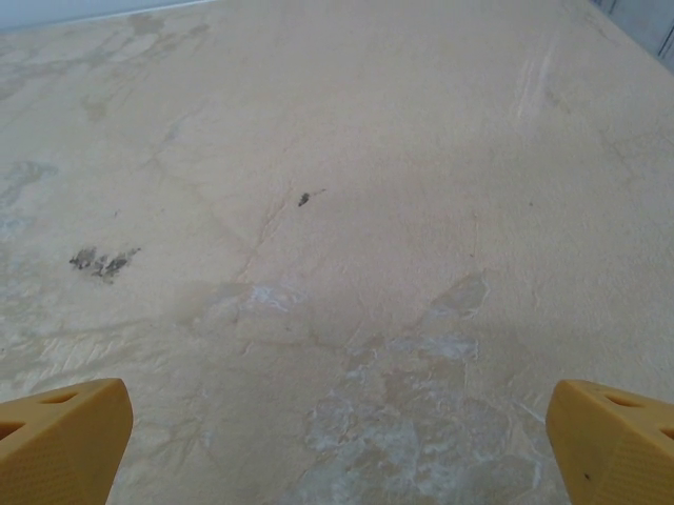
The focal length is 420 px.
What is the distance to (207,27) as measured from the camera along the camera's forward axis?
12.76 inches

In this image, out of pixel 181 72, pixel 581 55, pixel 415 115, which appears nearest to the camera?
pixel 415 115

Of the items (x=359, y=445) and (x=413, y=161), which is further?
(x=413, y=161)

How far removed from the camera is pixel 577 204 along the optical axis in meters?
0.187

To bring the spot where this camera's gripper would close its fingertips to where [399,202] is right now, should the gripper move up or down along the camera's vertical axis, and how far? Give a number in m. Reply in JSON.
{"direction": "up", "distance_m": 0.056}

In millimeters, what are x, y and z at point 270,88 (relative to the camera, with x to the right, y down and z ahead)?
(-41, -103, 265)

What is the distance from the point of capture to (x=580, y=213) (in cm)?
18.4

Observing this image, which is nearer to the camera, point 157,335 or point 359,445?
point 359,445

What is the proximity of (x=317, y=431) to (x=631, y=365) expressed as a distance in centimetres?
11.1

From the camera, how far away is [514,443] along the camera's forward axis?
0.132m

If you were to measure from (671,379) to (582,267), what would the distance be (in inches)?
1.89

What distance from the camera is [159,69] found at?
29.2 centimetres

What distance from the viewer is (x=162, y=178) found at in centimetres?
22.3

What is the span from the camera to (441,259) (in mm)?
176

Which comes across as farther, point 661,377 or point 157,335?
point 157,335

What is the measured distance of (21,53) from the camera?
32.7cm

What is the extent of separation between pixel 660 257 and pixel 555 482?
103 mm

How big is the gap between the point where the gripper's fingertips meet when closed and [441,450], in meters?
0.060

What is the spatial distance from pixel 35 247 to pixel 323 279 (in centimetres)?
14.5

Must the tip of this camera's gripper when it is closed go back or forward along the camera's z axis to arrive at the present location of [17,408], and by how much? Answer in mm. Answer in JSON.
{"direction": "back", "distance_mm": 18}

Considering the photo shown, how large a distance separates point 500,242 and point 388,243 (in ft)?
0.159

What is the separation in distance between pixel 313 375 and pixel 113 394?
0.248 feet

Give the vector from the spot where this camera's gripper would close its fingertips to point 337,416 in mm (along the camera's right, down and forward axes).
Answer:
(0, 23, 48)

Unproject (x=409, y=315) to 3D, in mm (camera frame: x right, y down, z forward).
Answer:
(29, 25, 162)

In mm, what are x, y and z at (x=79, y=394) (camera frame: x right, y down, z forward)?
(-51, 29, 83)

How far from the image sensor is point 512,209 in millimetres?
188

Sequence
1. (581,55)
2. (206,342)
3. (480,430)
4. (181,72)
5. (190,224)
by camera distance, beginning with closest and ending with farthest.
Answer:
(480,430) < (206,342) < (190,224) < (581,55) < (181,72)
